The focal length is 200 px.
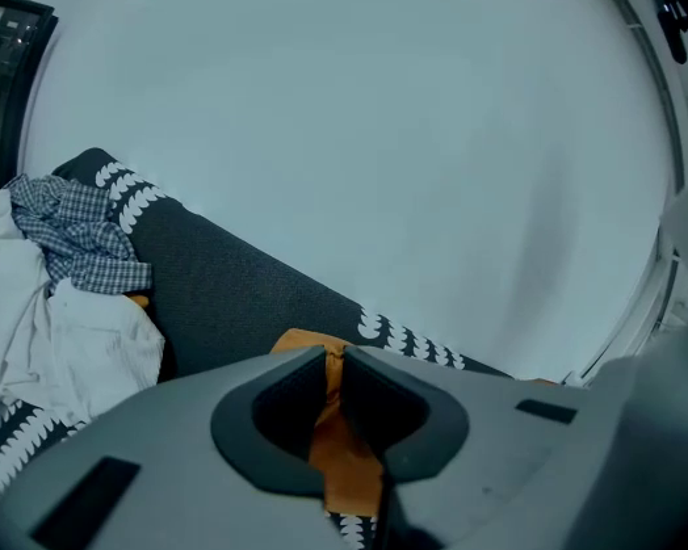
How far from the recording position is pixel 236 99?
236 millimetres

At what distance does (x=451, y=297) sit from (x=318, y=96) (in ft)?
1.55

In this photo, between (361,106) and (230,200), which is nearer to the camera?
(361,106)

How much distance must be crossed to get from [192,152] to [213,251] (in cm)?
19.9

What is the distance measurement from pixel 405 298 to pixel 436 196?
21.1cm

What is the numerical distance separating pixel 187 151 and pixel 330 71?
300 mm

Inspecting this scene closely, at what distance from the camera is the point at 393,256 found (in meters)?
0.37

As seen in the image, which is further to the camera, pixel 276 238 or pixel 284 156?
pixel 276 238

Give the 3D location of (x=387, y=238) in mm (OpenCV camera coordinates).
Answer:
(81, -66, 354)

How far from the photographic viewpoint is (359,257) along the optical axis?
365 mm

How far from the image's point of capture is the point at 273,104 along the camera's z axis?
0.25 meters

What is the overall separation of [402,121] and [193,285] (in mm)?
442

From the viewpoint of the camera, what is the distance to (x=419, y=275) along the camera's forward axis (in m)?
0.39

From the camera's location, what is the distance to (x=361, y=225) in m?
0.34

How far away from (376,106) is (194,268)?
402 millimetres

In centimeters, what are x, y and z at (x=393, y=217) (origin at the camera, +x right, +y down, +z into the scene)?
(8.9, -10.2, 33.9)

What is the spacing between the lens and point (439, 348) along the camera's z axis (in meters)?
0.43

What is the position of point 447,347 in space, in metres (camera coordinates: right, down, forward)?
(0.260, 0.186, 0.467)

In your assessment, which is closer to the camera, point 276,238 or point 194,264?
point 194,264

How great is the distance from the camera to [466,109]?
0.26 meters

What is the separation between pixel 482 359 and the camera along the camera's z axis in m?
0.51
